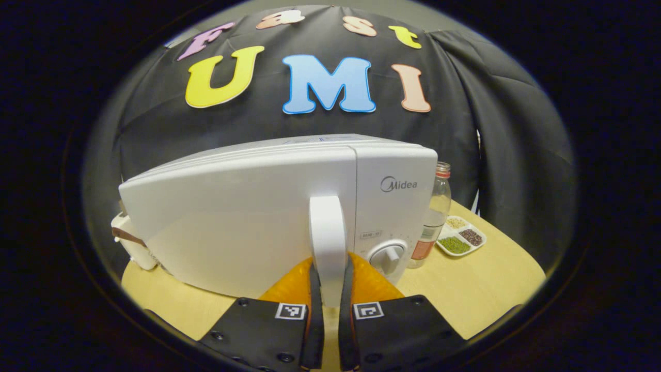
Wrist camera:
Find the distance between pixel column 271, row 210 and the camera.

Pixel column 271, row 210 is at a depth of 5.1 inches.

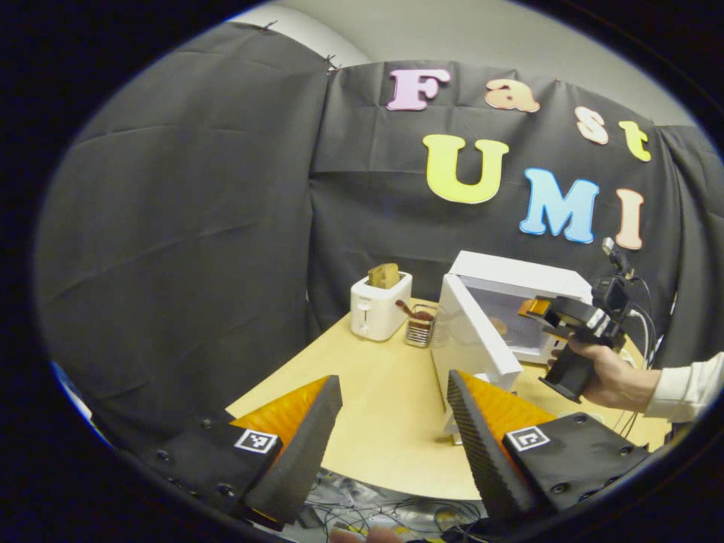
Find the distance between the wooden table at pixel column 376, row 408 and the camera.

The wooden table at pixel column 376, row 408 is at a depth of 17.1 inches.

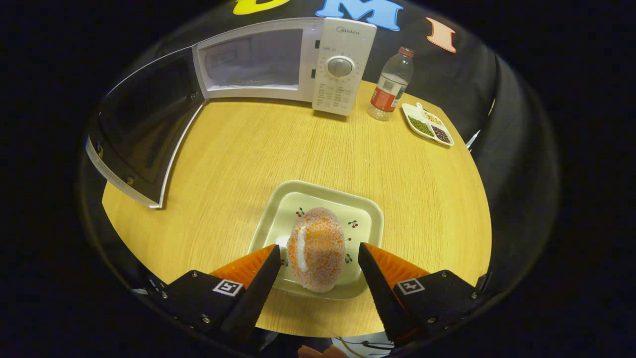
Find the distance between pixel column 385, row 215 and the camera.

Pixel column 385, row 215 is at a depth of 8.3 inches.

